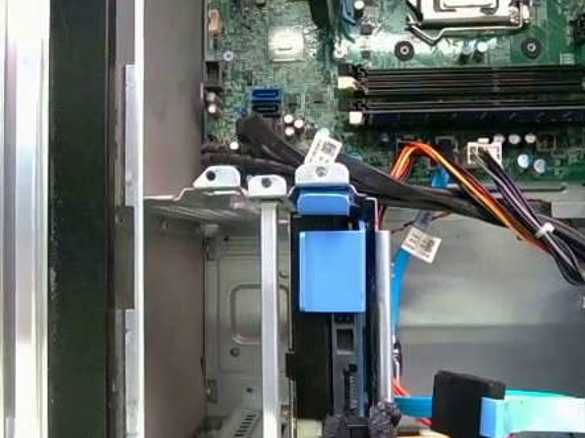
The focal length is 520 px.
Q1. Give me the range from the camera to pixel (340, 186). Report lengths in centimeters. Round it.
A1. 17 cm.

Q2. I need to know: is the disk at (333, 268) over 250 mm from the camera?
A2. No.

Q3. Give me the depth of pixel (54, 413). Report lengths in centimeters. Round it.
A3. 16 cm.

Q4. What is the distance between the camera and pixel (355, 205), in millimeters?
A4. 171 mm.

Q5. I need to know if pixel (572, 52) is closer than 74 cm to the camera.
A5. Yes.

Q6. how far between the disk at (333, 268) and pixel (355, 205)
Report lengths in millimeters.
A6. 22 mm.

